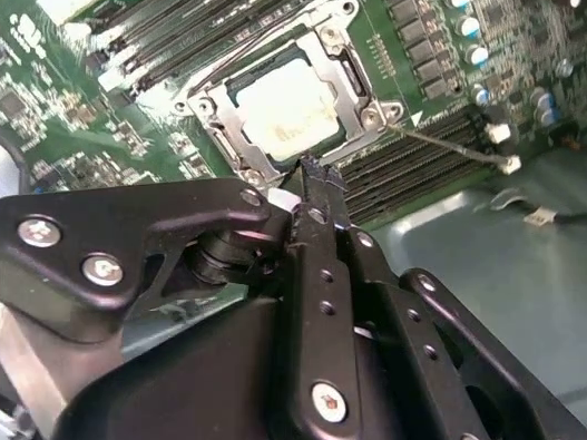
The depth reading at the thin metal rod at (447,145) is 0.236 meters.
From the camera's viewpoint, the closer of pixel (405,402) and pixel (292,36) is pixel (405,402).
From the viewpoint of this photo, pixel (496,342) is 0.106 meters away.
